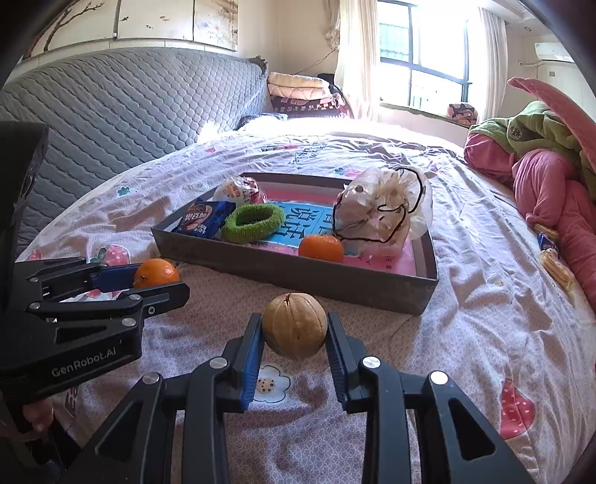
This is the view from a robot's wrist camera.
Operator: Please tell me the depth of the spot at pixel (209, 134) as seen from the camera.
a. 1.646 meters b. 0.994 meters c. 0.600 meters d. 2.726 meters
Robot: b.
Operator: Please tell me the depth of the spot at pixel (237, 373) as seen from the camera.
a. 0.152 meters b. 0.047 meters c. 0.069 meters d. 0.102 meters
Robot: c.
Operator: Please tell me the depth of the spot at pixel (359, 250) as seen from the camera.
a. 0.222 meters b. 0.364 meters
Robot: a.
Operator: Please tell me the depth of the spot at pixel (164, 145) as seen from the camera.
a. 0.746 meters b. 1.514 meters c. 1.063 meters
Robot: a.
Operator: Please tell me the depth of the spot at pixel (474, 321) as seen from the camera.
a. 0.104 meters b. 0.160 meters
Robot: b.
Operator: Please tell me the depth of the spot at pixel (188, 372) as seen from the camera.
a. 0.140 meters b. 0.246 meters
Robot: a.
